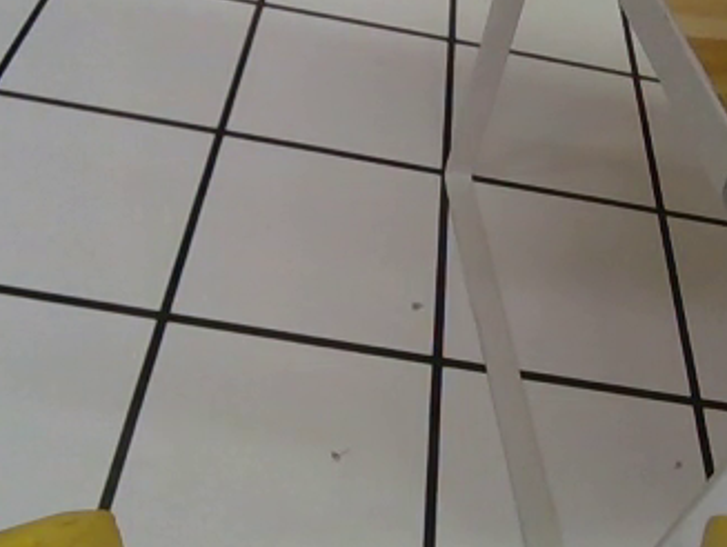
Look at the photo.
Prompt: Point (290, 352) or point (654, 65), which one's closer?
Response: Comparing how far point (654, 65) and point (290, 352) are from the camera, the nearer is point (654, 65).

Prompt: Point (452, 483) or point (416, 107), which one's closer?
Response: Comparing how far point (416, 107) and point (452, 483) are from the camera, the nearer is point (452, 483).

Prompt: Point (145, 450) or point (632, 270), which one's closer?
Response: Comparing how far point (632, 270) and point (145, 450) are from the camera, the nearer is point (145, 450).

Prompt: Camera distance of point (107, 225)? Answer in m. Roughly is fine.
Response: The camera is separated from point (107, 225) by 0.34 metres.

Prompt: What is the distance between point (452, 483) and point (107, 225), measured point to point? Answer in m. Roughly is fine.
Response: Point (452, 483) and point (107, 225) sit about 0.16 metres from each other.

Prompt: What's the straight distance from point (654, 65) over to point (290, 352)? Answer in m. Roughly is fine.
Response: A string stretched from point (654, 65) to point (290, 352) would measure 0.17 metres.

